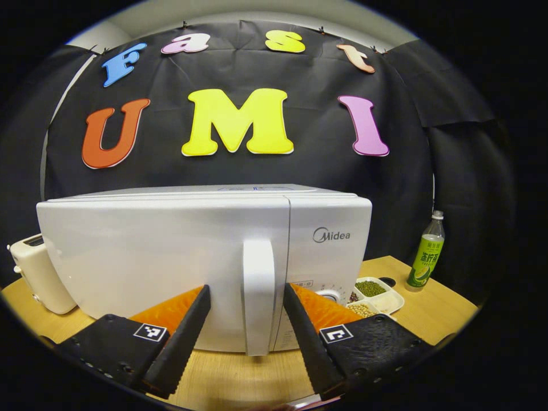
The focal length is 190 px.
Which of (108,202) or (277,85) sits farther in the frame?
(277,85)

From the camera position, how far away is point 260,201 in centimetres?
12.0

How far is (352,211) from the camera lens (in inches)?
5.10

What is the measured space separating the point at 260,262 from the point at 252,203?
44 millimetres

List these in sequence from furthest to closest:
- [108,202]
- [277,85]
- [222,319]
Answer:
[277,85], [222,319], [108,202]

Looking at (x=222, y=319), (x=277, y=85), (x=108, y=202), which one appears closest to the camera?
(x=108, y=202)

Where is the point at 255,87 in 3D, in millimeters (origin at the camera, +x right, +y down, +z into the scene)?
(-47, -454, 496)

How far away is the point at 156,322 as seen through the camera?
63 millimetres

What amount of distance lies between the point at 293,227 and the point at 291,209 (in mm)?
15

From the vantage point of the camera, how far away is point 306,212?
12.4 cm

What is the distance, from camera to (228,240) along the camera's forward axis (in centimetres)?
12.2

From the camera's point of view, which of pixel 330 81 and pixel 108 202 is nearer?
pixel 108 202

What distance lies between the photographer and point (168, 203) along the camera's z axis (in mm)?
112

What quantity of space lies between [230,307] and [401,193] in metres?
0.688

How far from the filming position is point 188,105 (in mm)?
454

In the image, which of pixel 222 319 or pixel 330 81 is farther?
pixel 330 81

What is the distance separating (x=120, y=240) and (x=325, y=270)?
16.9 centimetres

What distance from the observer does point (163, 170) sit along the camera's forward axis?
1.497 feet

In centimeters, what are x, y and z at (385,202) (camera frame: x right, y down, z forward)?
(39.2, -1.4, 55.6)

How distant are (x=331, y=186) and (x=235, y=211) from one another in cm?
46.8

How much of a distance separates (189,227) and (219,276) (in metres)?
0.048

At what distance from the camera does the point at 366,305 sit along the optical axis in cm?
25.4

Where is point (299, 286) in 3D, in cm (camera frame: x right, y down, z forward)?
(2.2, 7.2, 13.1)
